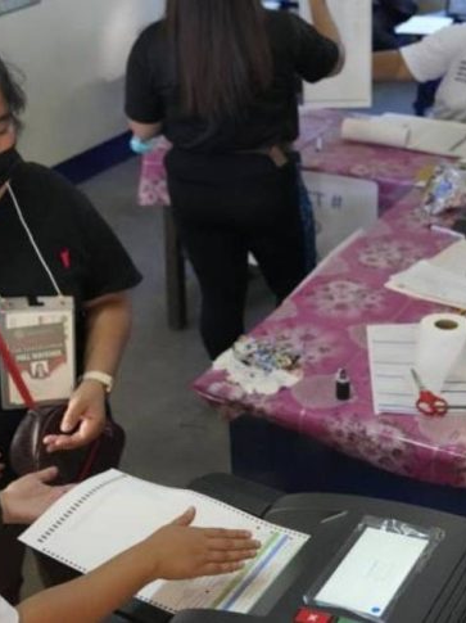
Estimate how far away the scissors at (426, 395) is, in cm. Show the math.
Edge pixels: (410, 372), (448, 410)
Actual size across the line of sight ≈ 9.2 cm
Apparent size = √((448 − 410)² + (410 − 372)²) = 54 px
Focal length ≈ 940 px
Distance = focal length × actual size ÷ apparent size = 940 × 9.2 ÷ 54 = 160.1 cm
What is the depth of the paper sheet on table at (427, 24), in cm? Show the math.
Edge pixels: (396, 26), (452, 24)
Actual size across the line of sight ≈ 30.7 cm
Apparent size = √((452 − 396)² + (26 − 24)²) = 56 px
Distance = focal length × actual size ÷ apparent size = 940 × 30.7 ÷ 56 = 515.3 cm
